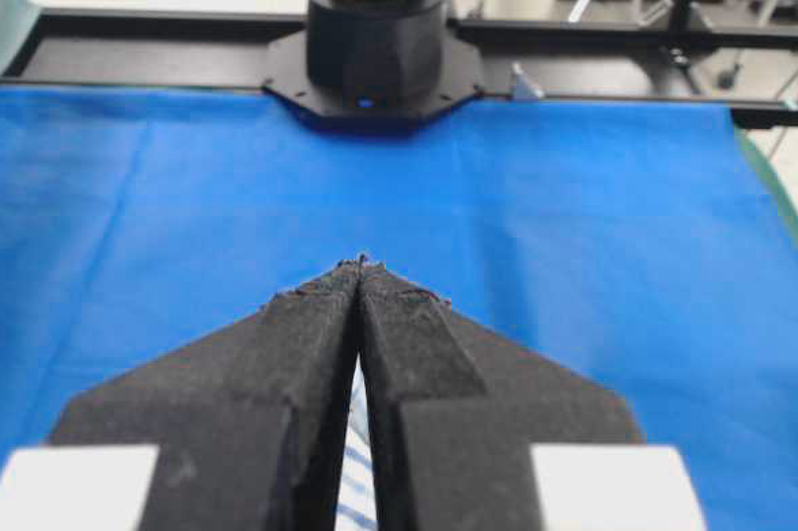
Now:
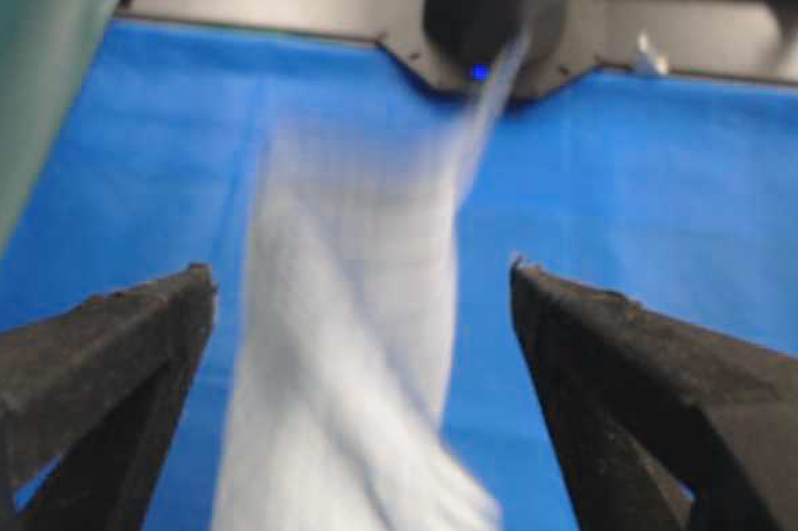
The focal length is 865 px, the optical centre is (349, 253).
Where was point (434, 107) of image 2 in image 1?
[322, 137]
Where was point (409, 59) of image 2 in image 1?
[296, 96]
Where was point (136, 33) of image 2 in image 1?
[23, 93]
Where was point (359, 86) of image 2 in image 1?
[247, 125]
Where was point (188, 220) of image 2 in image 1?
[68, 234]
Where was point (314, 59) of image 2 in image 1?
[202, 106]
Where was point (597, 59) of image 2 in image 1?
[476, 88]
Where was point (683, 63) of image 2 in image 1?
[557, 90]
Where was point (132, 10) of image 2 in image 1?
[20, 78]
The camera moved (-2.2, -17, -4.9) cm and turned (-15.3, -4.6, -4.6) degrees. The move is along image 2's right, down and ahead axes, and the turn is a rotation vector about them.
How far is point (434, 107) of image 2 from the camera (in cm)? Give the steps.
Same point in image 1: (322, 137)
Lens distortion: small
With the camera's turn undone = (322, 137) rotated by (15.3, 4.6, 4.6) degrees = (412, -112)
Parallax in y = -112 - 107 = -219 px
Pixels from centre = -112 - 253 = -365 px
Depth = (focal length * move down - pixels from centre * move ahead) / parallax = (865 * (-17) - (-365) * (-4.9)) / (-219) = (-14705 - 1788.5) / (-219) = -16493.5 / (-219) = 75.3 cm
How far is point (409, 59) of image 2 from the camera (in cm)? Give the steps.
Same point in image 1: (296, 96)
Lens distortion: small
With the camera's turn undone = (296, 96) rotated by (15.3, 4.6, 4.6) degrees = (388, -162)
Parallax in y = -162 - 59 = -221 px
Pixels from centre = -162 - 253 = -415 px
Depth = (focal length * move down - pixels from centre * move ahead) / parallax = (865 * (-17) - (-415) * (-4.9)) / (-221) = (-14705 - 2033.5) / (-221) = -16738.5 / (-221) = 75.7 cm
